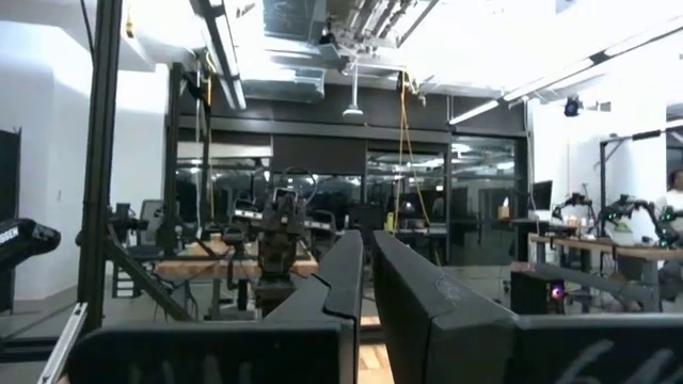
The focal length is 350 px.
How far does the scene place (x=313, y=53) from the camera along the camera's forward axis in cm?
370.2

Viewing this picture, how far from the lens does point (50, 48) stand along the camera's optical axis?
3561mm

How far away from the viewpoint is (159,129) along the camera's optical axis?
13.750 ft

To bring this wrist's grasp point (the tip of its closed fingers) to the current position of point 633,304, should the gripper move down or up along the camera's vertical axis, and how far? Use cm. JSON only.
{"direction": "down", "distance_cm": 98.4}

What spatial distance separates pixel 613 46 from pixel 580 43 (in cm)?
70.8

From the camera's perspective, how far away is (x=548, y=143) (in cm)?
488.0

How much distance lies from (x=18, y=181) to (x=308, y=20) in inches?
125.18

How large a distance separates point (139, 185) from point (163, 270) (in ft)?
8.90

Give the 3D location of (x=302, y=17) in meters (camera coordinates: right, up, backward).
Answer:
(-0.339, 1.556, -3.128)

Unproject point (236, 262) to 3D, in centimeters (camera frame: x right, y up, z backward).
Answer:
(-52.3, -37.2, -174.9)

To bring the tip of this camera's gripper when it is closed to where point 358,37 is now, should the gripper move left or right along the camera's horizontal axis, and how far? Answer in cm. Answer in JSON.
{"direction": "right", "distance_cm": 17.9}

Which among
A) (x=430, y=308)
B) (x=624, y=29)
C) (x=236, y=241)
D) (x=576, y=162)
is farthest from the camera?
(x=576, y=162)

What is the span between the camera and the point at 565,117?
486.2 centimetres

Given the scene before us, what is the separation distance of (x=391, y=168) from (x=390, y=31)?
2.00 meters

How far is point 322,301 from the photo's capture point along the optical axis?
0.209 ft

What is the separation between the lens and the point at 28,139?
134.41 inches

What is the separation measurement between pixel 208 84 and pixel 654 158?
192.70 inches

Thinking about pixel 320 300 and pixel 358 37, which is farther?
pixel 358 37

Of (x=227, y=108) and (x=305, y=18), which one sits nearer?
(x=305, y=18)

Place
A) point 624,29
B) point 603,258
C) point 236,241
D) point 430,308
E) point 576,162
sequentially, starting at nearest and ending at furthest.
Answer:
point 430,308 < point 236,241 < point 624,29 < point 603,258 < point 576,162

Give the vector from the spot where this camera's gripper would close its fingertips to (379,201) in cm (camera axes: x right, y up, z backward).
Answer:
(55.4, -15.1, -487.6)

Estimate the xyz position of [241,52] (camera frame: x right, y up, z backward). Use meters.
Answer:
(-1.047, 1.455, -3.682)

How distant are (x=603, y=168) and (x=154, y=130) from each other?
503.3cm

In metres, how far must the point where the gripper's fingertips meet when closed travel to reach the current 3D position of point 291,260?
0.63

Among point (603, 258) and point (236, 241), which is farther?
point (603, 258)

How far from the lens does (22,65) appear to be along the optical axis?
3483mm

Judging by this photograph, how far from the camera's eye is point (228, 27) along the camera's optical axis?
2.71 m
